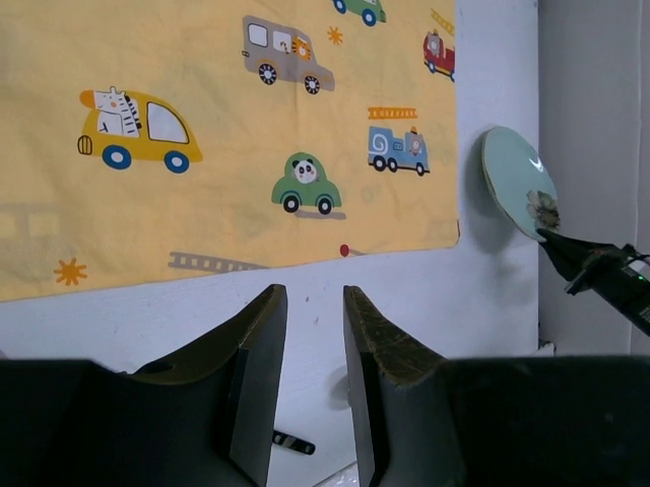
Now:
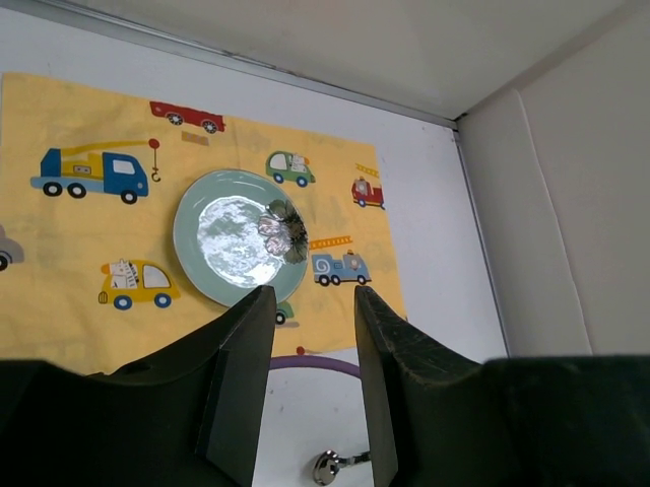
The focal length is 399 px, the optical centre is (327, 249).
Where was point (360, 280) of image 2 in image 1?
[418, 169]
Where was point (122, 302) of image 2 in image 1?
[116, 157]
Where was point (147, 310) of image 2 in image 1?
[154, 174]
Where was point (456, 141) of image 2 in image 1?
[538, 7]
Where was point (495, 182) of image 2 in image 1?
[572, 71]
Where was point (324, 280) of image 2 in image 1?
[379, 163]
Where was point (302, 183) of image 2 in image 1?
[369, 19]
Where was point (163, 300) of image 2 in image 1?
[177, 162]
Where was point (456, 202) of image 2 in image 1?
[525, 89]
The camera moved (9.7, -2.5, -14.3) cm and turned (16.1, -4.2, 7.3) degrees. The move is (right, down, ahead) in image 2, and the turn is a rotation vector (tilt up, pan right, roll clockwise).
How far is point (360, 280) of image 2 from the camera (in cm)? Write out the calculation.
Match in image 1: (418, 169)
Lens distortion: small
Corrected for the turn = (418, 169) rotated by (-16.1, 4.2, -7.3) degrees = (443, 269)
Disparity in x = 443 − 360 = 83 px
Pixels from centre = 443 − 327 = 116 px
Depth = (focal length × move right − pixels from centre × move ahead) / disparity = (399 × 9.7 − 116 × (-14.3)) / 83 = (3870.3 − (-1658.8)) / 83 = 5529.1 / 83 = 66.6 cm
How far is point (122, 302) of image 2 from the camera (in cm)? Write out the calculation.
Match in image 1: (116, 157)
Lens distortion: small
Corrected for the turn = (116, 157) rotated by (-16.1, 4.2, -7.3) degrees = (153, 296)
Disparity in x = 153 − 122 = 31 px
Pixels from centre = 153 − 327 = -174 px
Depth = (focal length × move right − pixels from centre × move ahead) / disparity = (399 × 9.7 − (-174) × (-14.3)) / 31 = (3870.3 − 2488.2) / 31 = 1382.1 / 31 = 44.6 cm
